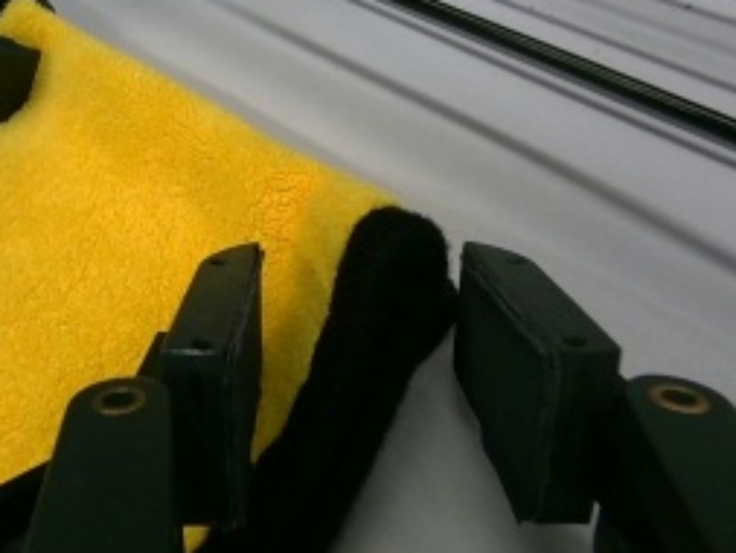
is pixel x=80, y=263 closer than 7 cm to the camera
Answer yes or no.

no

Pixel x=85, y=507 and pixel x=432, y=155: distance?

110 mm

